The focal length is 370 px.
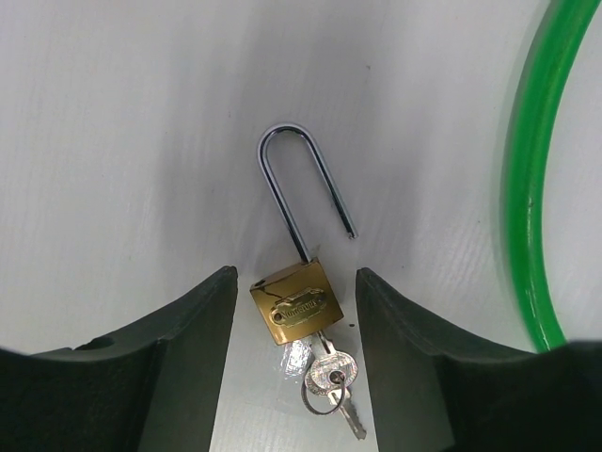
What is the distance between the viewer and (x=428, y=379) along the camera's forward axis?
68 mm

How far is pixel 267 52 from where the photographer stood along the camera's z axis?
0.439 feet

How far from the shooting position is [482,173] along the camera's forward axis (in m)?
0.140

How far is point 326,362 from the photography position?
151 millimetres

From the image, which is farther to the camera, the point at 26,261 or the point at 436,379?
the point at 26,261

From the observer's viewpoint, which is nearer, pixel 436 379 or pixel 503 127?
pixel 436 379

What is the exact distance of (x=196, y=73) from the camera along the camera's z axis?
0.445 ft

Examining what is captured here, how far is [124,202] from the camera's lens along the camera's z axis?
0.145 metres

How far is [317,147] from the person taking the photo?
0.453 ft

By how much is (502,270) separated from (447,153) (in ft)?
0.173

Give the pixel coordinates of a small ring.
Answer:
[313, 403]

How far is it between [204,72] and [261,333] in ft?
0.345

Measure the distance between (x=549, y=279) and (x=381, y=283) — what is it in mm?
77

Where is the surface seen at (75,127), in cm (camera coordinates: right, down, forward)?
(-8.8, -4.0, 14.0)

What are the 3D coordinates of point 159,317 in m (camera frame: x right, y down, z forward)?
(-0.037, 0.022, 0.093)

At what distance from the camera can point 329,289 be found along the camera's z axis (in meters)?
0.140

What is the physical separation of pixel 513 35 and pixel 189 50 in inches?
4.66
